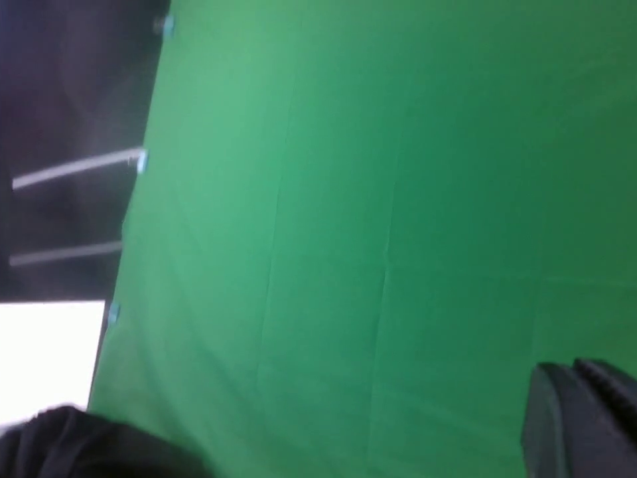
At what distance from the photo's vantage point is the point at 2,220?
968 mm

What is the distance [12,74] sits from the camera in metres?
0.947

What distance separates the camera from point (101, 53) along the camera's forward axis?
1.028 m

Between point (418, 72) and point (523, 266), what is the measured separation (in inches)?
11.82

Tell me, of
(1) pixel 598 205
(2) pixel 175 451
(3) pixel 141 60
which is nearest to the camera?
(1) pixel 598 205

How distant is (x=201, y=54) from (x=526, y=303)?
0.659m

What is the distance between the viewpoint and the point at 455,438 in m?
0.721

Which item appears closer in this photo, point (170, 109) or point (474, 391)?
point (474, 391)

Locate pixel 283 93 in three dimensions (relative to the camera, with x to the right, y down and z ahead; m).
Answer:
(-0.052, -0.221, 0.923)

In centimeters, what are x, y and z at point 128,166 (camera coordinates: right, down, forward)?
(-33.1, -12.6, 107.9)

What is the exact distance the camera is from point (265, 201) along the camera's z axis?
3.002 feet

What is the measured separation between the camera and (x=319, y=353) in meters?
0.832

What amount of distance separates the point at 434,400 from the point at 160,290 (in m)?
0.490

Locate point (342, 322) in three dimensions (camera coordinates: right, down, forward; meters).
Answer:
(0.032, 0.115, 0.823)

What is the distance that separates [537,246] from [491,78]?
22.6 cm

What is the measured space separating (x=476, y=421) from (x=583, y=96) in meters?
0.409

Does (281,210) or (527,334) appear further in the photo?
(281,210)

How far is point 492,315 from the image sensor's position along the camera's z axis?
723 mm

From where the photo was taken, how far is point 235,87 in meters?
0.971

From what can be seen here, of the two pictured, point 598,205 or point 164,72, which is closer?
point 598,205

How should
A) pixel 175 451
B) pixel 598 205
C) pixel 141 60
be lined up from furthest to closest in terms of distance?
1. pixel 141 60
2. pixel 175 451
3. pixel 598 205

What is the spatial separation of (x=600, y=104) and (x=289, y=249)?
451mm

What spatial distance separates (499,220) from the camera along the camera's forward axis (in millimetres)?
736
